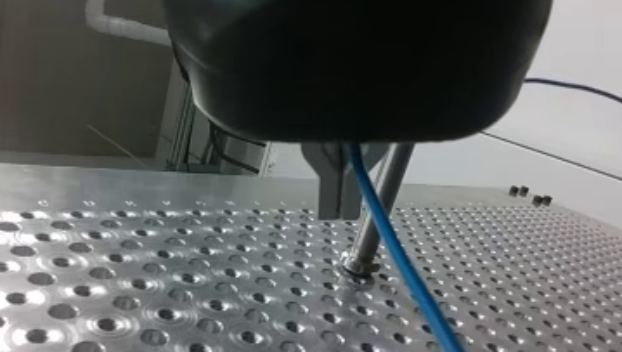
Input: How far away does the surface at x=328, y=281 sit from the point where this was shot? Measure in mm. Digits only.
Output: 233
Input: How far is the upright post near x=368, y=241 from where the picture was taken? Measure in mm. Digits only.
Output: 249
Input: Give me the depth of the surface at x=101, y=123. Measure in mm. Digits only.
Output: 2457
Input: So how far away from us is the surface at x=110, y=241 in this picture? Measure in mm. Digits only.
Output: 209
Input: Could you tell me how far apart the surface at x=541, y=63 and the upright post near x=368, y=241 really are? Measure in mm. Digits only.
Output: 1258
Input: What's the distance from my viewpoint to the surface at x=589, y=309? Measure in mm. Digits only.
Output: 303
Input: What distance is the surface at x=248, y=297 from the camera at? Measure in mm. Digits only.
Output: 199
